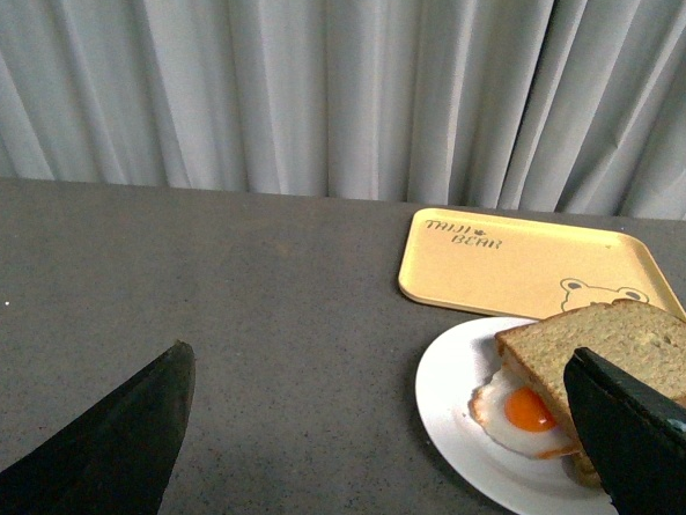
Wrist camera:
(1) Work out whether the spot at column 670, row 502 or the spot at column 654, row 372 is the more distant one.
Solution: Looking at the spot at column 670, row 502 and the spot at column 654, row 372, the one further back is the spot at column 654, row 372.
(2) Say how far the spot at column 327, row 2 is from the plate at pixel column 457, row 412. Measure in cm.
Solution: The real-world distance between the spot at column 327, row 2 and the plate at pixel column 457, row 412 is approximately 51.4cm.
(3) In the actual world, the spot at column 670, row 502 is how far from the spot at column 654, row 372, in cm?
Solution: distance from the spot at column 670, row 502 to the spot at column 654, row 372 is roughly 33.0cm
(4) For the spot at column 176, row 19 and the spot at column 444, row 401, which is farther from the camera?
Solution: Between the spot at column 176, row 19 and the spot at column 444, row 401, the more distant from the lens is the spot at column 176, row 19.
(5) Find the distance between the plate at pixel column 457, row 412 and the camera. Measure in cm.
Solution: The camera is separated from the plate at pixel column 457, row 412 by 37.9cm.
